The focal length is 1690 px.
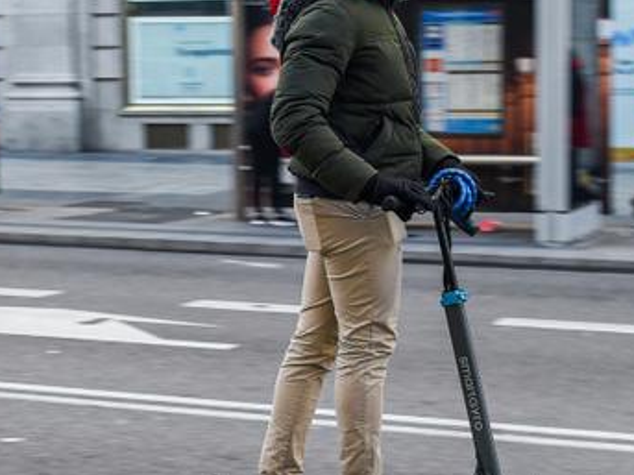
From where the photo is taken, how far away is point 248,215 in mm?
15735

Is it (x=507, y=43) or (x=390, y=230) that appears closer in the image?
(x=390, y=230)

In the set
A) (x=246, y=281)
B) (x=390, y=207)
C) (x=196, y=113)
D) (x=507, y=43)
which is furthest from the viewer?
(x=196, y=113)

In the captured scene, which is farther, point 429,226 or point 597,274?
point 429,226

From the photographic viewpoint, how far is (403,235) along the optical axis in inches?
179

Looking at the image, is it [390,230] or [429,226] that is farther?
[429,226]

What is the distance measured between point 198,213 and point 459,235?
3.14 m

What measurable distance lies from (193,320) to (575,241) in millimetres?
5096

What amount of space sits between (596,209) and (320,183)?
419 inches

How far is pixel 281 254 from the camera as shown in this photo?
13690mm

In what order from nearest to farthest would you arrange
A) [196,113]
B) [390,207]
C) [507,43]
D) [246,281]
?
[390,207] < [246,281] < [507,43] < [196,113]

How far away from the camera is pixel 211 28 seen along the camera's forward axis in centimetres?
2382

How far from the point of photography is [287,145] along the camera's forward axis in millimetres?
4248

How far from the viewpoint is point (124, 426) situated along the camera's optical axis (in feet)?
22.5

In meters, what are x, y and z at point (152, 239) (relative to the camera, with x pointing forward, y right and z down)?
(14.13, -1.37, 0.02)

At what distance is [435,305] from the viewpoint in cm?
1044

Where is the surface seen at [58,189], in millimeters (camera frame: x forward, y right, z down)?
(19032, -2893, -537)

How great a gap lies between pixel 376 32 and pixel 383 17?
0.07 metres

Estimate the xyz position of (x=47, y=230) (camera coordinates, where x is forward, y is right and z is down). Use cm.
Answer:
(1489, -236, -6)

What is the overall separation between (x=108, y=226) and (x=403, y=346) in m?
6.85

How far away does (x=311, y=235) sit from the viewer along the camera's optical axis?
14.6 feet

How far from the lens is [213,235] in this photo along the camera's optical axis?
14.4 meters

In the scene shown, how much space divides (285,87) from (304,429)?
96cm
